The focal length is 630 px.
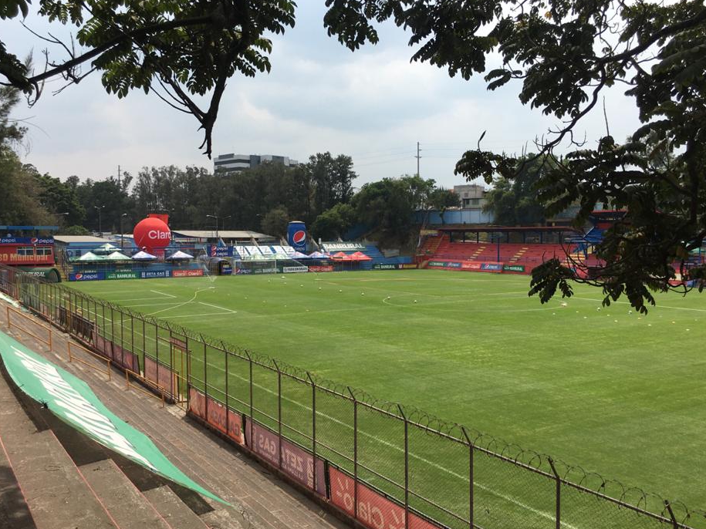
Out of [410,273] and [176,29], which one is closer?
[176,29]

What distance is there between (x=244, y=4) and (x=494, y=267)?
237 ft

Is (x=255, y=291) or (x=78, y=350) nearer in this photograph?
(x=78, y=350)

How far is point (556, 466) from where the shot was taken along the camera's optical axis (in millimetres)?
13374

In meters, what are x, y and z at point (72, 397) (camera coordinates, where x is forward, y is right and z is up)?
(8.53, -3.88, -1.84)

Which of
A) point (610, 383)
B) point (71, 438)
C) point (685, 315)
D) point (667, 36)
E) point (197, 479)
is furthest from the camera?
point (685, 315)

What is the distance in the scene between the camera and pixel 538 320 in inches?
1335

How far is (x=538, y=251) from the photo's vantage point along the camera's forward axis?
78029 mm

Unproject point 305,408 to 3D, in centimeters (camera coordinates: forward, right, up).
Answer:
(1750, -135, -405)

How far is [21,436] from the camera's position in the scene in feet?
30.3

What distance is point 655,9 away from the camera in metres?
7.34

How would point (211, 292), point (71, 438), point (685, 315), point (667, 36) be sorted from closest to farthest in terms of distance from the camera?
1. point (667, 36)
2. point (71, 438)
3. point (685, 315)
4. point (211, 292)

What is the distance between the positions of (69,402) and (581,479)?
9884mm

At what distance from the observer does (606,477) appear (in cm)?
1274

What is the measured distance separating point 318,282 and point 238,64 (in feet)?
176

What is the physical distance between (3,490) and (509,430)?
11607 millimetres

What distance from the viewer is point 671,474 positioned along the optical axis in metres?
12.9

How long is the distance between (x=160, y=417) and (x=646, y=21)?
14.5 metres

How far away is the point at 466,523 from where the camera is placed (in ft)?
36.0

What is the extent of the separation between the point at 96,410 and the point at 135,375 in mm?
13004

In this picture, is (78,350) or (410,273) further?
(410,273)

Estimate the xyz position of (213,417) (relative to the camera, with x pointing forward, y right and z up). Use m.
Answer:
(15.74, -3.54, -3.89)

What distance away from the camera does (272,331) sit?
30786 mm
